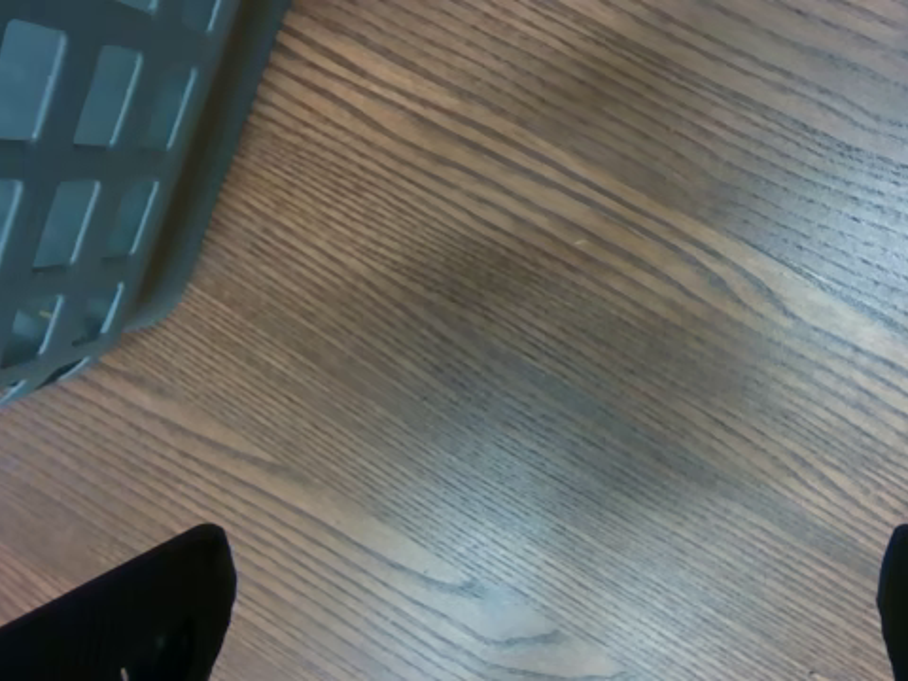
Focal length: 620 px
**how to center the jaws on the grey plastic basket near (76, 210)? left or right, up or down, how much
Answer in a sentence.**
The lateral and vertical move bringing the gripper in line with the grey plastic basket is 0.142 meters left and 0.027 meters up.

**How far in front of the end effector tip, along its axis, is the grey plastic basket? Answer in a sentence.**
The gripper's remaining advance to be level with the grey plastic basket is 0.111 meters.

